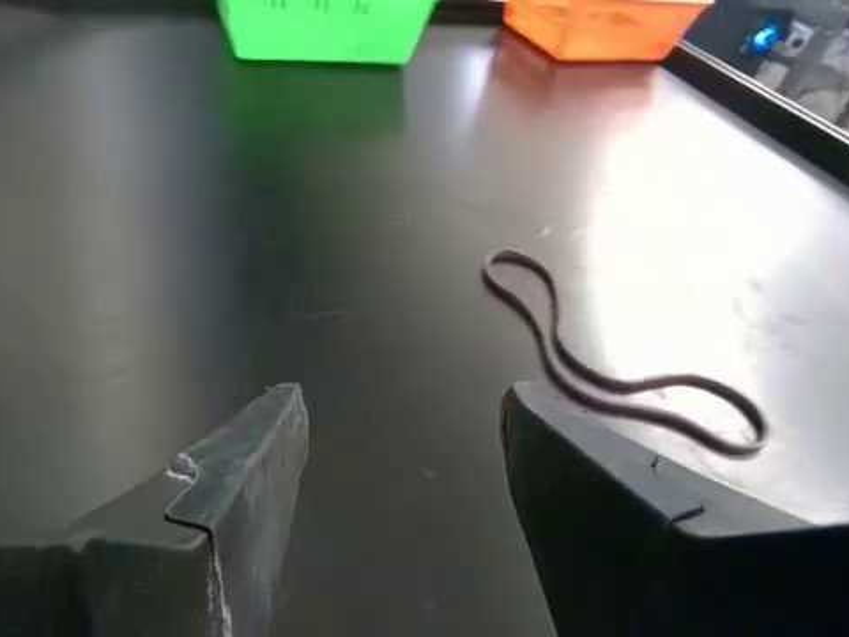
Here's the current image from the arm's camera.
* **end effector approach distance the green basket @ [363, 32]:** 35.2 cm.
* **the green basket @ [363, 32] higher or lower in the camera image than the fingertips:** Higher.
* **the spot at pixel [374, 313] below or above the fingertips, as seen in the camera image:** Above.
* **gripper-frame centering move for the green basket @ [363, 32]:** Left by 0.8 cm / up by 10.3 cm.
